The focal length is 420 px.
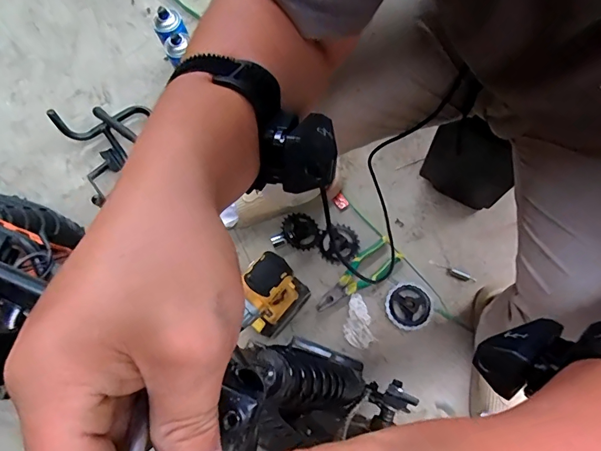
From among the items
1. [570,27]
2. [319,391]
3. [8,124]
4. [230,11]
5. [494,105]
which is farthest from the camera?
[8,124]

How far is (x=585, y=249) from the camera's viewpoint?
13.79 inches

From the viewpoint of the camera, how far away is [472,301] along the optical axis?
81.0cm

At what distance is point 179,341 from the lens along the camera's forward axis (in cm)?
13.6

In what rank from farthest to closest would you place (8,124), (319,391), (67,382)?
1. (8,124)
2. (319,391)
3. (67,382)

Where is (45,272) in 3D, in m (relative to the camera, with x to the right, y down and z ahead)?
(-0.371, 0.068, 0.607)

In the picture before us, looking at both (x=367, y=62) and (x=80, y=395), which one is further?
(x=367, y=62)

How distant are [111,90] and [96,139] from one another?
0.427 ft

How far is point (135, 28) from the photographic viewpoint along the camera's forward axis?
40.33 inches

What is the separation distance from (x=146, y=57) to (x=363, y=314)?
0.788 metres

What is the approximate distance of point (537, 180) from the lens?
43.7cm

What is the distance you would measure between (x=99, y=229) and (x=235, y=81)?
0.122 m

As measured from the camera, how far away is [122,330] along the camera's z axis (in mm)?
132

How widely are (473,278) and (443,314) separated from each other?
95 millimetres

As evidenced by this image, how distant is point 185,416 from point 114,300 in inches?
1.91

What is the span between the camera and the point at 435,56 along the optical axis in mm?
435

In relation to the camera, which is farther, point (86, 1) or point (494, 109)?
point (86, 1)

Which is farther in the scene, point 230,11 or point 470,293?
point 470,293

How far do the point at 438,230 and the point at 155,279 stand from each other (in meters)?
0.790

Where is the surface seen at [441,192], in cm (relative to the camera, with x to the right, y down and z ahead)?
(29.9, -7.0, 88.9)

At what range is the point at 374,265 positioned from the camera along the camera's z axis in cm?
84.9

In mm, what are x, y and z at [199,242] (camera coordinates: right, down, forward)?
(-37, 6, 155)

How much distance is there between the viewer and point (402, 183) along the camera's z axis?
916mm
